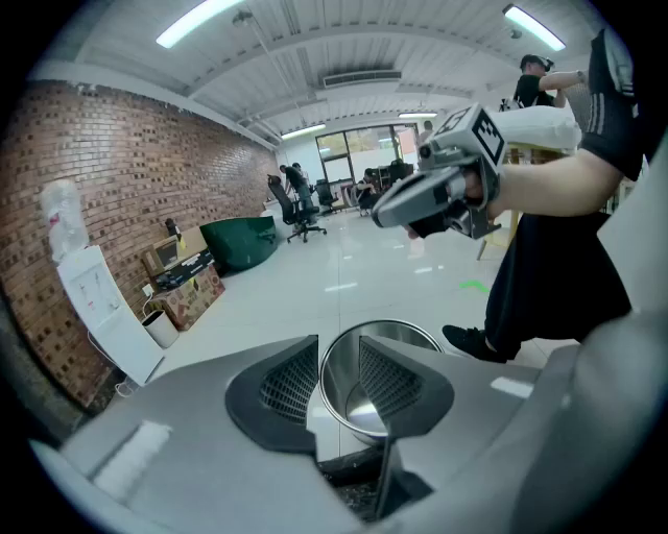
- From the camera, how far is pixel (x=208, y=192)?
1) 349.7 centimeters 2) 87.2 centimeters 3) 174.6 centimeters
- 3
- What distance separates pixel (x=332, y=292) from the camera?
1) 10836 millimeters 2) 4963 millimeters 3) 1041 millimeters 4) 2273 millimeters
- 3
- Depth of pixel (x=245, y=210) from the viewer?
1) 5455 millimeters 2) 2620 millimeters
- 2
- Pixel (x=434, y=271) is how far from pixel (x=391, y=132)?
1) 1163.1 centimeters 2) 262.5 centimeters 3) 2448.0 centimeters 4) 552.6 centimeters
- 4
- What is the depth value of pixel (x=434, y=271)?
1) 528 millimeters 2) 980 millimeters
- 2
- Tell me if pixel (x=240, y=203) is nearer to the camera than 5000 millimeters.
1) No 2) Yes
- 2
